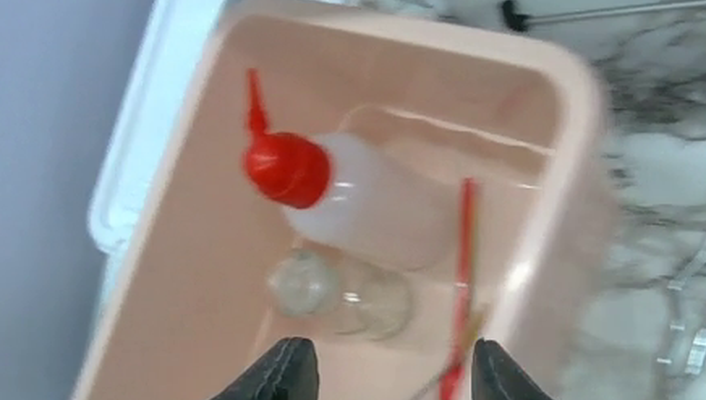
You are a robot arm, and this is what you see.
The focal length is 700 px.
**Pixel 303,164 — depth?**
Looking through the camera, pixel 303,164 is about 0.330 m away.

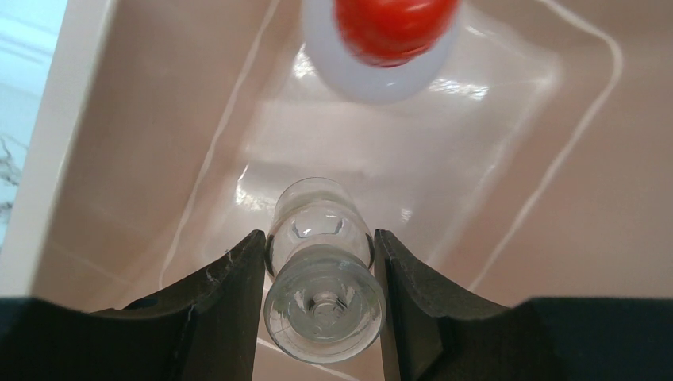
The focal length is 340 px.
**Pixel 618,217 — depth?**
Looking through the camera, pixel 618,217 is about 0.150 m away.

